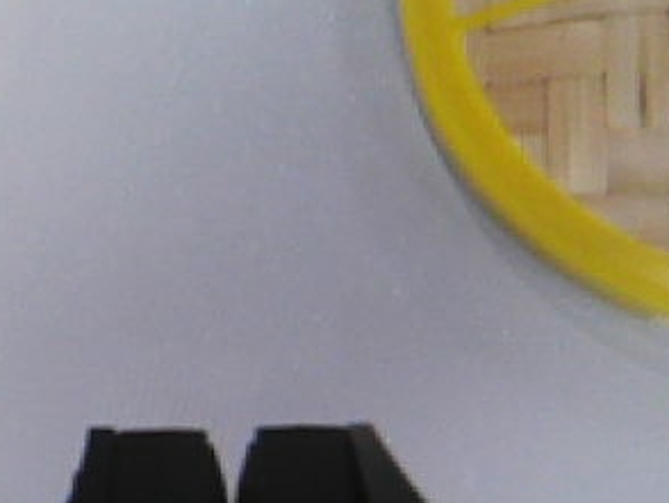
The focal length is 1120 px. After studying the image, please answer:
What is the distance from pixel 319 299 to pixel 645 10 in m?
0.12

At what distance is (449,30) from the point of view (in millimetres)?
323

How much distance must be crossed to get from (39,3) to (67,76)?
0.090 ft

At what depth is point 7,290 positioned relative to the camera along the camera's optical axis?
33.6 centimetres

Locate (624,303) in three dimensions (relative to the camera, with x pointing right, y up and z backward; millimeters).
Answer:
(80, -14, -326)

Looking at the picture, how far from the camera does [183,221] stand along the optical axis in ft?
1.11

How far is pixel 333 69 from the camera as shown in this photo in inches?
13.59

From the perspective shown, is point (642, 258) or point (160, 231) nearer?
point (642, 258)

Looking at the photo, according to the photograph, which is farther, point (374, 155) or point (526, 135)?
point (374, 155)

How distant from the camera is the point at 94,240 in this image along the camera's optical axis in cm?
33.8

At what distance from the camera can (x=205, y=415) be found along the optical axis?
1.069 feet

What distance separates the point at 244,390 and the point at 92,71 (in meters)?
0.11

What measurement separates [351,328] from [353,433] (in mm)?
213

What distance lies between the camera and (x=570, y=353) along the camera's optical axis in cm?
32.5

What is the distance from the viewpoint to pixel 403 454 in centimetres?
32.1

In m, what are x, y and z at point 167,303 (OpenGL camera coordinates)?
(-0.050, -0.016, -0.333)

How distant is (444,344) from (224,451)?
0.231 feet

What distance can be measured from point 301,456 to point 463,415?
0.22m

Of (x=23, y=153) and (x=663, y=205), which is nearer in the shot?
(x=663, y=205)

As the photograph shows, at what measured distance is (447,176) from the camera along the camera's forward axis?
337 millimetres

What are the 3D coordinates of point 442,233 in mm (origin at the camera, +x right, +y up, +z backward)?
(31, 5, -334)
